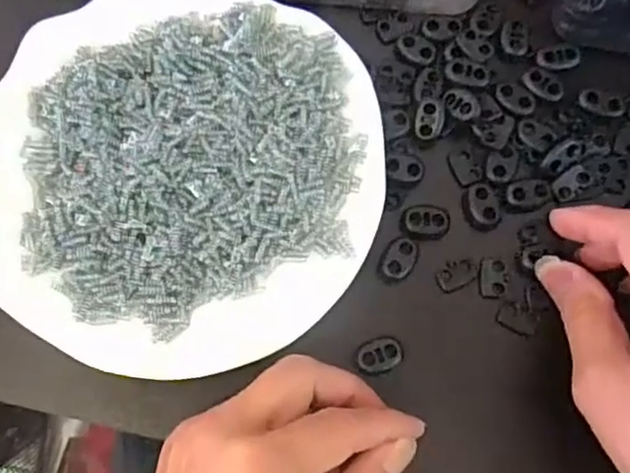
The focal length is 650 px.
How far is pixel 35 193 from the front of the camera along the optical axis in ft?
0.950

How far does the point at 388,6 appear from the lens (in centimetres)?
33.1

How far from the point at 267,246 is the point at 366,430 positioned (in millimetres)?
88

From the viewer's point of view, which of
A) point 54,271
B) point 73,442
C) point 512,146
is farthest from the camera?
point 73,442

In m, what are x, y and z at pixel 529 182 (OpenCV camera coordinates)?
(0.099, -0.025, 0.309)

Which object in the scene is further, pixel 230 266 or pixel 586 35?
pixel 586 35

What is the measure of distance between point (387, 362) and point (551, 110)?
0.146m

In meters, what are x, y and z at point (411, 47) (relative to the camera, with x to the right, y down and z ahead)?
(0.048, -0.093, 0.325)

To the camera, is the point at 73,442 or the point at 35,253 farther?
the point at 73,442

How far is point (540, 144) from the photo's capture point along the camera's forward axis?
31.3 cm

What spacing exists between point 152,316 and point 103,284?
0.087 ft

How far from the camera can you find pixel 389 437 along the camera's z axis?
0.259m

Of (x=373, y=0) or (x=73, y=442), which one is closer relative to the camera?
(x=373, y=0)

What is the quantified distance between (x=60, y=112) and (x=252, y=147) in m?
0.090

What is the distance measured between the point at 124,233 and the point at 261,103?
85 mm

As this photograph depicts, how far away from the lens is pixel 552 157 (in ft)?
1.013

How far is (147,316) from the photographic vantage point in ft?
0.904

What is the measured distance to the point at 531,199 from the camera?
1.014ft

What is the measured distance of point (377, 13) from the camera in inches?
13.03

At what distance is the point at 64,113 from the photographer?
28.8 centimetres

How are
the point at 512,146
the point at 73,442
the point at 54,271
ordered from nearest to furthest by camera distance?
the point at 54,271, the point at 512,146, the point at 73,442

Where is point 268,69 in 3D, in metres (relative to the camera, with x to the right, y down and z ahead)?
(-0.022, -0.077, 0.298)

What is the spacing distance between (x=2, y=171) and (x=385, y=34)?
197mm
